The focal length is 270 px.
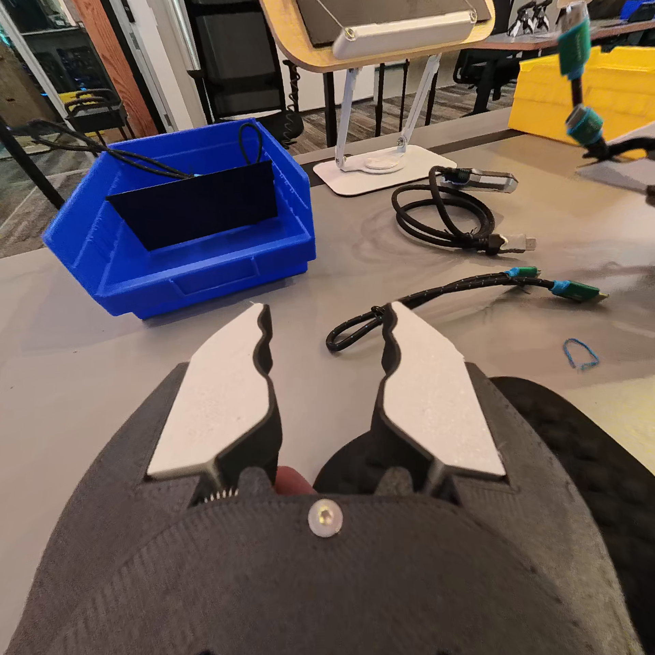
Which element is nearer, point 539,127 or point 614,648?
point 614,648

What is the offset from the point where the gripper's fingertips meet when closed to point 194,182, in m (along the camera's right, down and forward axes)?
(-0.162, -0.165, 0.190)

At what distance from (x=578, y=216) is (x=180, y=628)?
0.49m

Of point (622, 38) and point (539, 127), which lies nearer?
point (539, 127)

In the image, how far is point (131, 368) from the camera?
248mm

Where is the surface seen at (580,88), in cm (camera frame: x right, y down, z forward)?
(20.3, -19.2, 22.1)

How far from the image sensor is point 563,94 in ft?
1.57

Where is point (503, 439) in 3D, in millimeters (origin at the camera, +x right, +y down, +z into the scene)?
(42, 27, 66)

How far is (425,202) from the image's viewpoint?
39.7cm

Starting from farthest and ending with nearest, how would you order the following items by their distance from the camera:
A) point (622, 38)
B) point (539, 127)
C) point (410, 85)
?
point (410, 85) → point (622, 38) → point (539, 127)

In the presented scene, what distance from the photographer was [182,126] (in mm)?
3136

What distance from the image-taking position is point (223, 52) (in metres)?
1.59

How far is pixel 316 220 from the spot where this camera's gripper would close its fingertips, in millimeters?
296

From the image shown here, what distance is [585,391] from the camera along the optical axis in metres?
0.20

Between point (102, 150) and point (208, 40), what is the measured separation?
1859 millimetres

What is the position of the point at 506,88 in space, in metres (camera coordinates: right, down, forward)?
(2.578, -3.441, 3.952)

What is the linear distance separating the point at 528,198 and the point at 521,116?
0.32 m

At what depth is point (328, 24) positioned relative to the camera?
330 mm

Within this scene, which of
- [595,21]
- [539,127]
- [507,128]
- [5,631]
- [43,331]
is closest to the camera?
[5,631]

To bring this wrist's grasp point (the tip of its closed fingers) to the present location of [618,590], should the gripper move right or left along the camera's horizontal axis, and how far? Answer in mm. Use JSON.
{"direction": "right", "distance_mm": 46}

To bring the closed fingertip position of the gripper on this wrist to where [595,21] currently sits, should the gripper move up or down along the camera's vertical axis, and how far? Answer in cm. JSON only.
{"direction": "up", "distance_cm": 242.4}

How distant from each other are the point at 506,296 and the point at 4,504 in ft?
1.39

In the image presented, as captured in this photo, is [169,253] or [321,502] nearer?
[321,502]

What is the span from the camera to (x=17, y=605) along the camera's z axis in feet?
0.48

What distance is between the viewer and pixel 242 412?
7.3cm

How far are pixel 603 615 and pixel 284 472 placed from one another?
0.15 m

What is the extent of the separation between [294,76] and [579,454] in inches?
82.38
